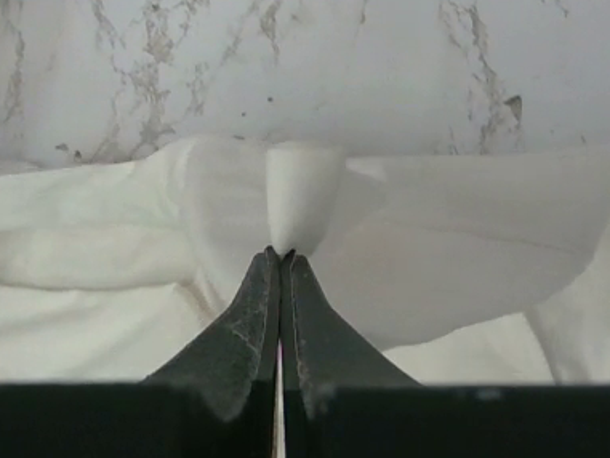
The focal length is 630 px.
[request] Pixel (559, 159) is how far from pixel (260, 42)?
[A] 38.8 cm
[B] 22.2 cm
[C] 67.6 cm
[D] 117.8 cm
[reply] B
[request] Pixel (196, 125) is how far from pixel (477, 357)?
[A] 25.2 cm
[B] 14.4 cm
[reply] A
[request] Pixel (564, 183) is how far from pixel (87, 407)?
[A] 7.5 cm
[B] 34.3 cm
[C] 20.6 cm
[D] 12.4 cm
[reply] B
